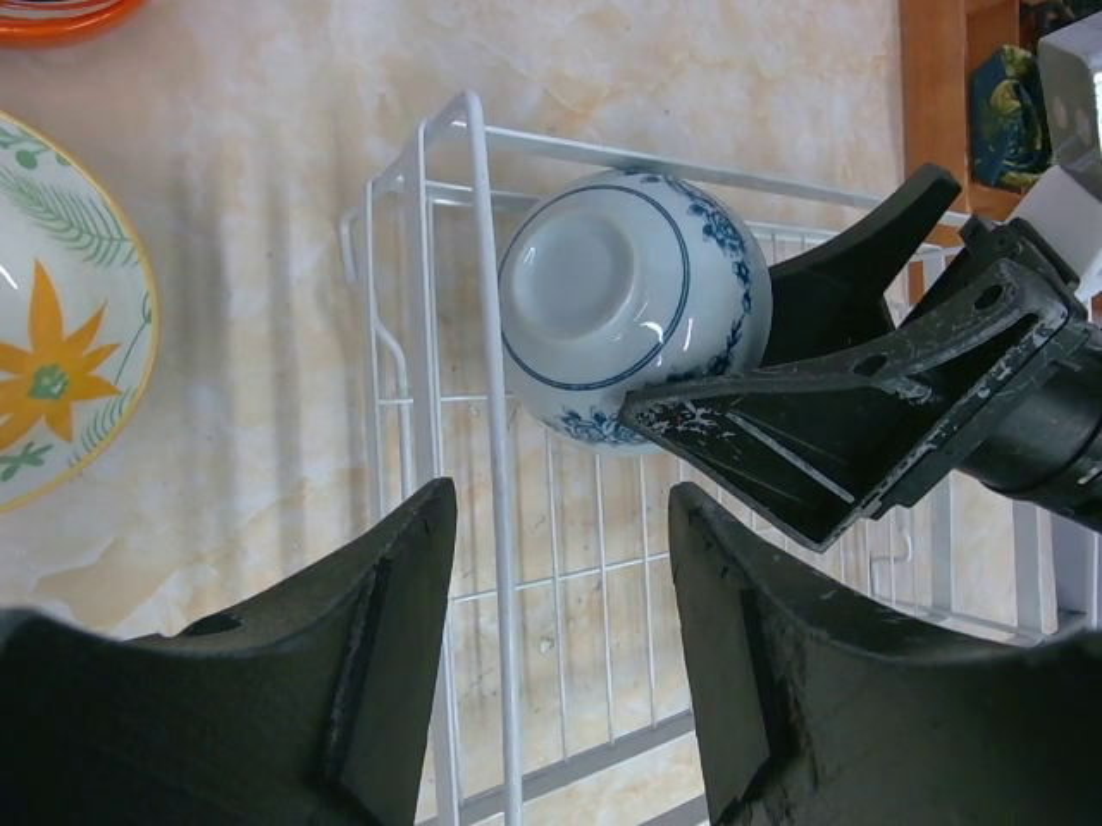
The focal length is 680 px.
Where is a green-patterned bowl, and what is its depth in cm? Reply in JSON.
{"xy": [78, 293], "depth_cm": 22.4}
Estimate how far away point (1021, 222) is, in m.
0.212
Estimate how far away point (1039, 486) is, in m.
0.220
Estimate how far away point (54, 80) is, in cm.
24.6
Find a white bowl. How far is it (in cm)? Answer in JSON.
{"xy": [637, 284], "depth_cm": 22.0}
